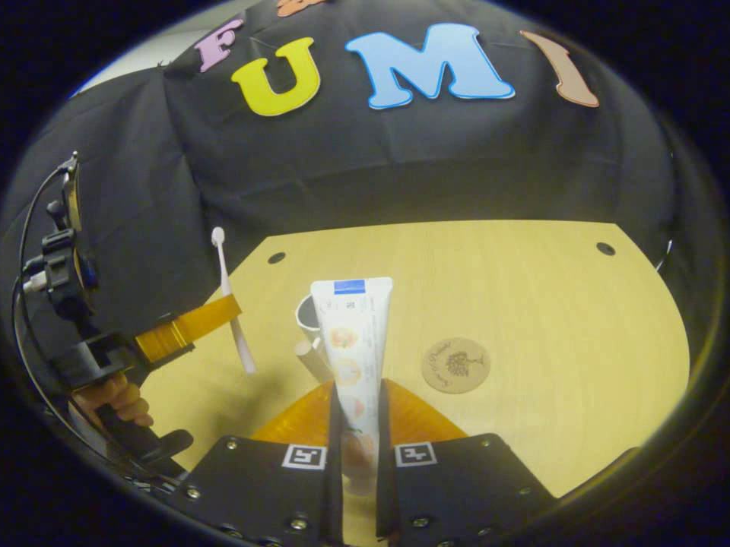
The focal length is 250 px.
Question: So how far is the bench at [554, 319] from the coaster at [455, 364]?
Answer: roughly 19.9 cm

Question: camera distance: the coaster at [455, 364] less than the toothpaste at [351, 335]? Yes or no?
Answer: No.

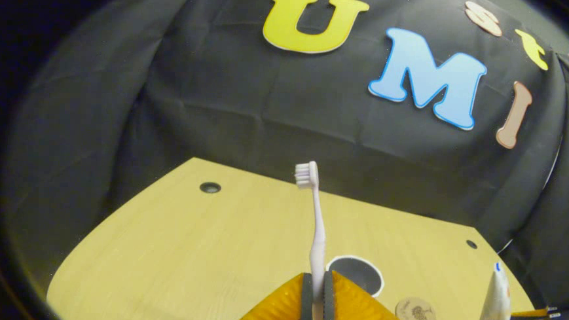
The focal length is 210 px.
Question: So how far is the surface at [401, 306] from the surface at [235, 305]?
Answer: roughly 29.6 cm

